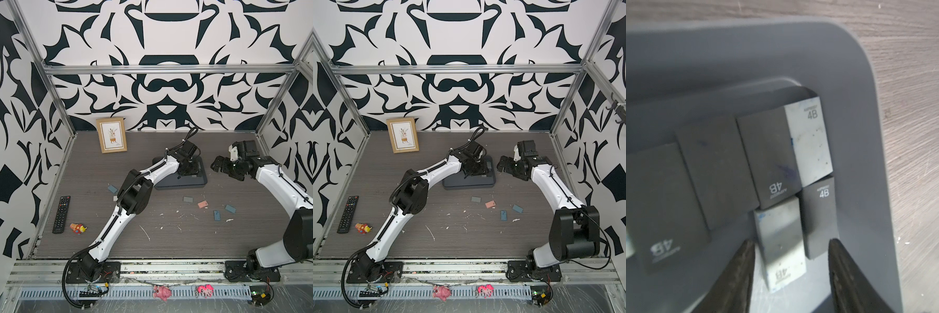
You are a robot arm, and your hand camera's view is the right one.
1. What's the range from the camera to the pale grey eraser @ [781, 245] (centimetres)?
Approximately 9 centimetres
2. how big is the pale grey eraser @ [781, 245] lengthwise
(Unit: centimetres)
Approximately 4 centimetres
